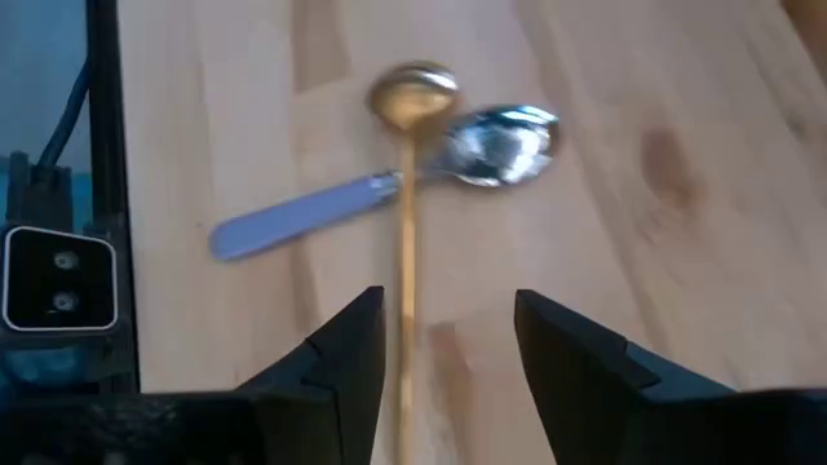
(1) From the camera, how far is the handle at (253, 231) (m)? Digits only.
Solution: 0.194
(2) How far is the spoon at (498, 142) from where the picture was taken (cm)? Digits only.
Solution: 17.7
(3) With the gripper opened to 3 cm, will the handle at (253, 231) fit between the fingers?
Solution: yes
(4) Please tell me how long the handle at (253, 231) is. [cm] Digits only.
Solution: 9.5
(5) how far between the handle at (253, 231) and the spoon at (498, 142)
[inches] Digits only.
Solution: 4.7
